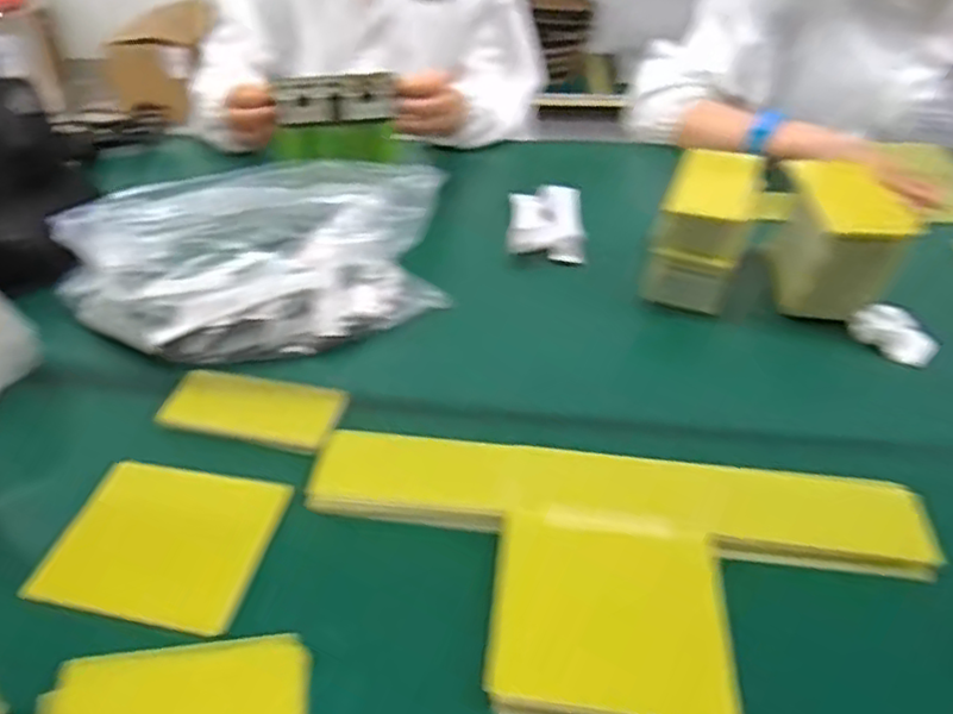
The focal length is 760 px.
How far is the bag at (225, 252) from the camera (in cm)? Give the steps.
Edges: (52, 232), (442, 187)
Real size ≈ 38.1 cm
Size in pixels = sqrt((442 - 52)^2 + (232 - 187)^2) = 393 px
Depth = focal length * real size / size in pixels = 760 * 38.1 / 393 = 73.7 cm
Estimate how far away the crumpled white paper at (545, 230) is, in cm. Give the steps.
Edges: (555, 185), (555, 263)
Real size ≈ 9.1 cm
Size in pixels = 263 - 185 = 78 px
Depth = focal length * real size / size in pixels = 760 * 9.1 / 78 = 88.7 cm
